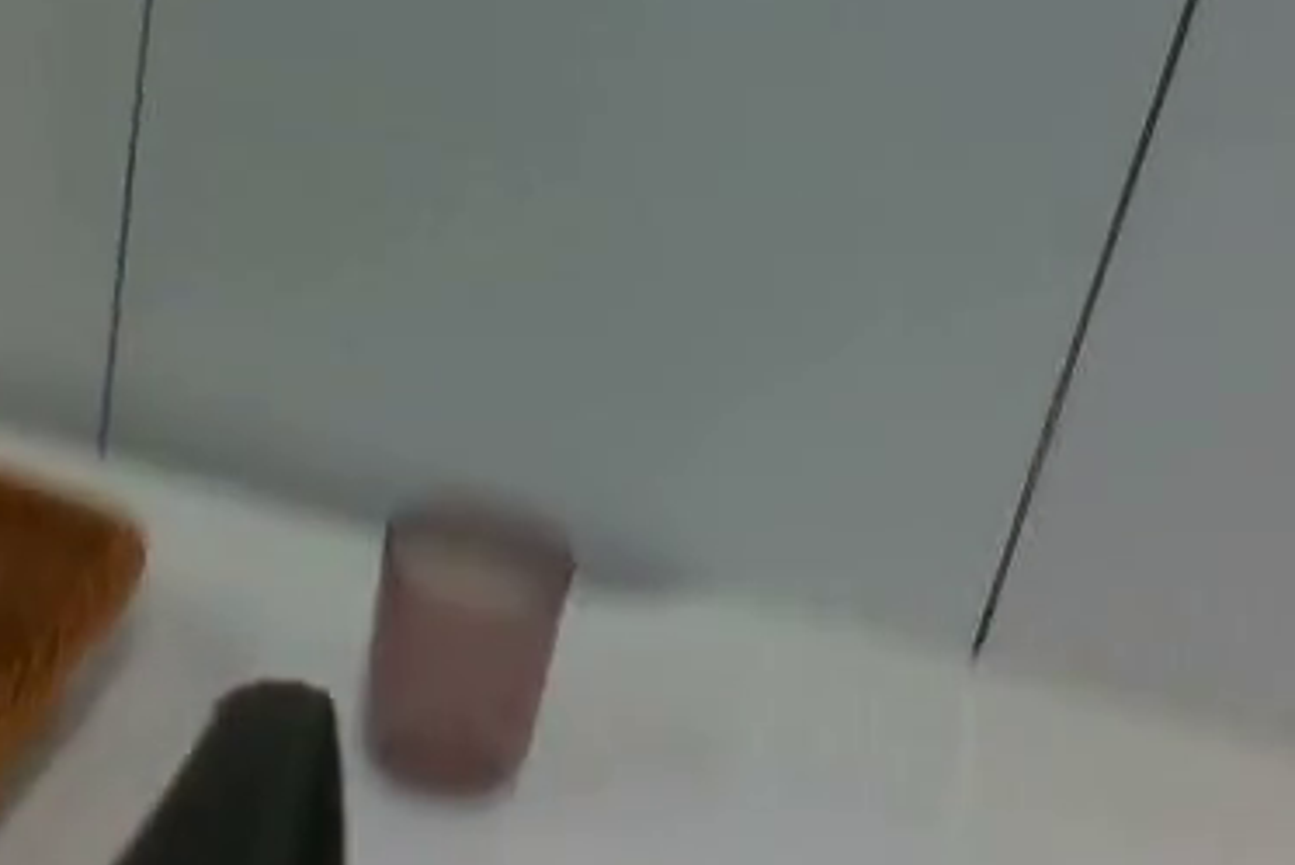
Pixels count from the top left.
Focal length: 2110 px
teleop here, will the translucent pink cup fit between the pads at 5.3 inches open?
Answer: yes
What's the physical length of the translucent pink cup, in inches?
Answer: 4.1
camera to the translucent pink cup distance pls
[inches]
Answer: 30.9
